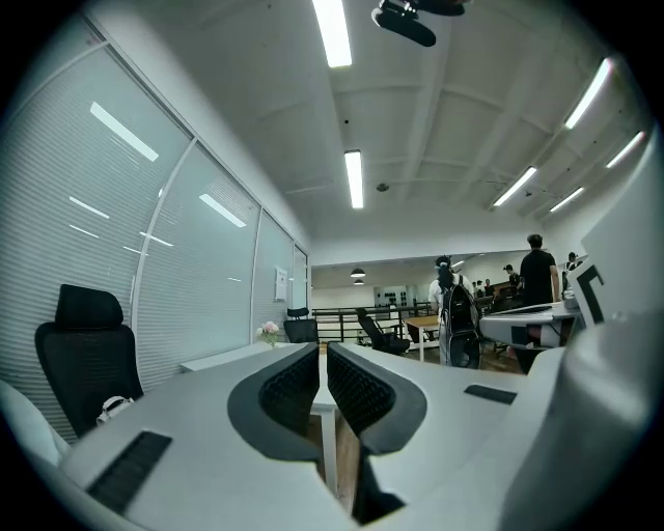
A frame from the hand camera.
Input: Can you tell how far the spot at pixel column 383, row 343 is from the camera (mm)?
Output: 2312 millimeters
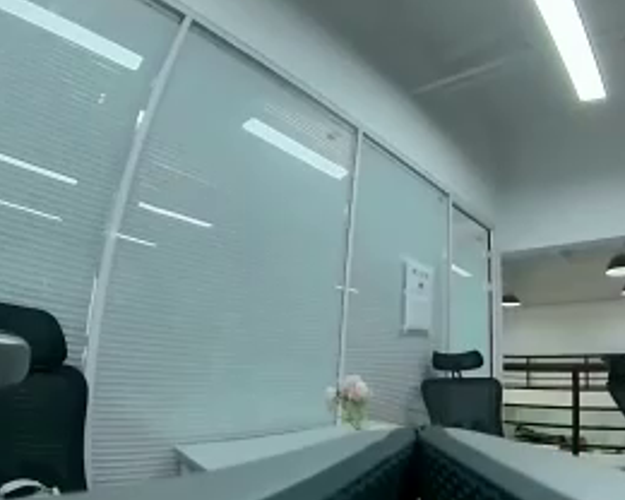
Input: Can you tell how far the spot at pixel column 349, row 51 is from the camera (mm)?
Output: 2130 millimeters
